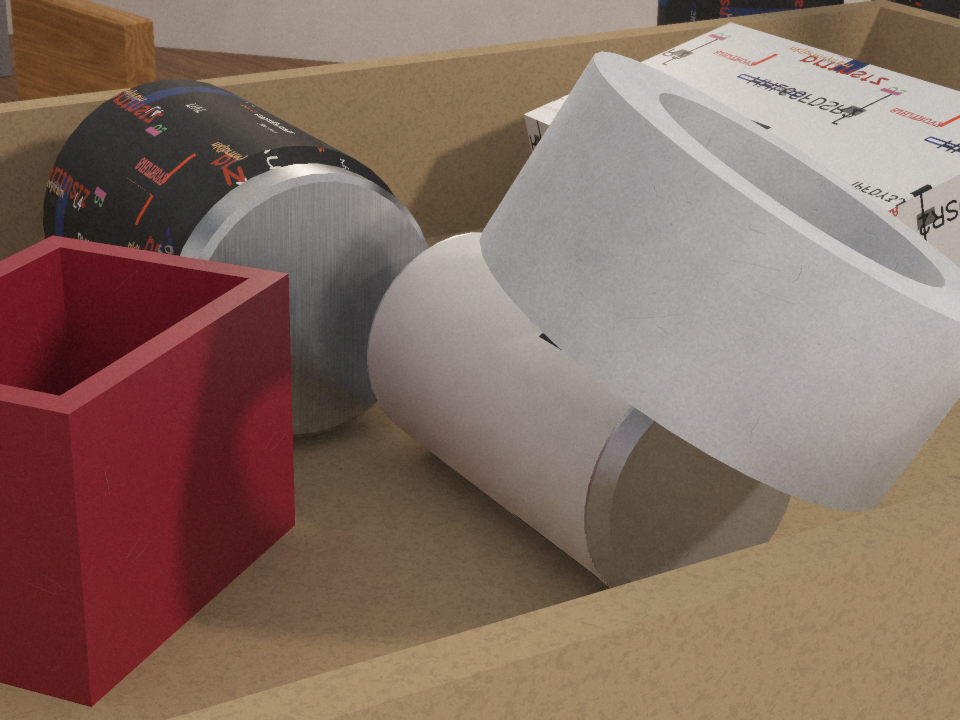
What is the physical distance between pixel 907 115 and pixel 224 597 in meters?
0.299

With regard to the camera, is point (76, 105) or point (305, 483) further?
point (76, 105)

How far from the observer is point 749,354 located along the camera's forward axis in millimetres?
363

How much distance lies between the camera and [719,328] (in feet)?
1.188

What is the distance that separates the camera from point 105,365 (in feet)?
1.643

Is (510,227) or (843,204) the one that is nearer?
(510,227)

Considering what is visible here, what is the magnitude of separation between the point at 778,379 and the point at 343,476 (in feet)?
0.648

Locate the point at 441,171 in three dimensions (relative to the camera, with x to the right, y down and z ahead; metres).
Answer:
(-0.015, -0.075, 0.728)

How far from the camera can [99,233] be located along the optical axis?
21.94 inches

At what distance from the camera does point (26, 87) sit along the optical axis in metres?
3.080

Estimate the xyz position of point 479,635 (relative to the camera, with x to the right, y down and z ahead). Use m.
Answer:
(0.000, 0.047, 0.313)

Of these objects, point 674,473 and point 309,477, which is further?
point 309,477

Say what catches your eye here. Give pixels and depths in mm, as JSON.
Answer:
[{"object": "can", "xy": [550, 428], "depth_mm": 453}]

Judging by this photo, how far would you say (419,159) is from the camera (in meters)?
0.721

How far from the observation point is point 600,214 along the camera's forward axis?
14.68 inches

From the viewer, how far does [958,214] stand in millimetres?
585

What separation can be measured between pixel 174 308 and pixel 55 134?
0.182m

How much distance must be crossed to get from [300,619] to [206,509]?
1.43 inches
